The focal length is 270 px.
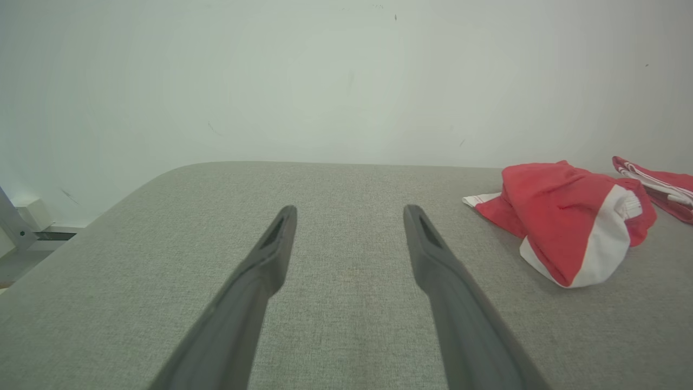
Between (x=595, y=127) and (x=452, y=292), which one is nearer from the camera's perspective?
(x=452, y=292)

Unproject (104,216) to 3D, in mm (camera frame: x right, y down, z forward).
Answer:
(-322, 16, 338)

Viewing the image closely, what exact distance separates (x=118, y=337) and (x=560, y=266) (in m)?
0.357

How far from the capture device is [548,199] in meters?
0.237

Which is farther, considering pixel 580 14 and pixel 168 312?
pixel 580 14

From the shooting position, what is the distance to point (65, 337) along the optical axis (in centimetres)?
19.1

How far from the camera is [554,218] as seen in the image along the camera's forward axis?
8.95 inches

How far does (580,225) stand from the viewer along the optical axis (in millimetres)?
214

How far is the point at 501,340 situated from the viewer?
0.056m

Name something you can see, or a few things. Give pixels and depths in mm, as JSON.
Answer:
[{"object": "garment", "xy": [563, 216], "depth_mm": 223}]

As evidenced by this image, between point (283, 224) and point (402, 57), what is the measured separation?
21.62 inches

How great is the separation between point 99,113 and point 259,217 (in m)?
0.580

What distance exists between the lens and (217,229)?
29.3 centimetres

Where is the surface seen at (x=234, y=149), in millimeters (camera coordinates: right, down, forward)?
(-264, -131, 620)

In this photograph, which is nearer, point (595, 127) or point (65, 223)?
point (595, 127)

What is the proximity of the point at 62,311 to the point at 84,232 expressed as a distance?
0.140 metres

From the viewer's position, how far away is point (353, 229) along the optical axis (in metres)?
0.289

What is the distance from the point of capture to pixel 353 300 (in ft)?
0.712
